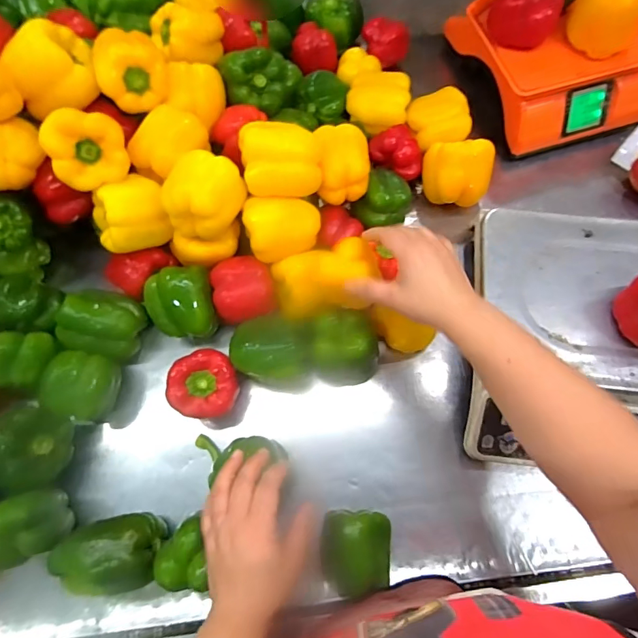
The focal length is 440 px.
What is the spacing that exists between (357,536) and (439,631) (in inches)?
8.19

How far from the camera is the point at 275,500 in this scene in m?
0.407

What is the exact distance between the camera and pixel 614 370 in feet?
1.567

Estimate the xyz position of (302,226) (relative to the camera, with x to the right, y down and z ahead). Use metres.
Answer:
(-0.020, -0.118, 0.557)

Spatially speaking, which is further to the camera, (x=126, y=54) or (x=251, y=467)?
(x=126, y=54)

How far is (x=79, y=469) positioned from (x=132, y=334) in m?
0.176

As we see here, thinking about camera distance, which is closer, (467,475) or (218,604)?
(218,604)

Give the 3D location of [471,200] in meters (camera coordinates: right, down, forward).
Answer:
(0.222, -0.171, 0.619)

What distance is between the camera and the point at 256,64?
59.5cm

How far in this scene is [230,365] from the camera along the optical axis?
54.3 cm

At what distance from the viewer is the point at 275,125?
1.722 ft

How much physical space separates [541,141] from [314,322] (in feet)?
1.460

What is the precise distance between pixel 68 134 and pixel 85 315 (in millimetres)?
203

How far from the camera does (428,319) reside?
0.407 m

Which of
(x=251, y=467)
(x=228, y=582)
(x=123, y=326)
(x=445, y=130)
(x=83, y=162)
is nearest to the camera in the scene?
(x=228, y=582)

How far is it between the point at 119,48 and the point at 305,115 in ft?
0.831

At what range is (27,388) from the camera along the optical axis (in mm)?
552

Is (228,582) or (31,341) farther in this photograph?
(31,341)

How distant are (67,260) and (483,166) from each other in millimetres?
623

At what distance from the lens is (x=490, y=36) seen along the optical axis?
0.614 meters

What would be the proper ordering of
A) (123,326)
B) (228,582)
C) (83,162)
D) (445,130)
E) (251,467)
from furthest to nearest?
1. (445,130)
2. (123,326)
3. (83,162)
4. (251,467)
5. (228,582)

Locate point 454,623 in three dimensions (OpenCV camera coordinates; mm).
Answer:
(80, 179, 253)

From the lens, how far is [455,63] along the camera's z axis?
0.741m
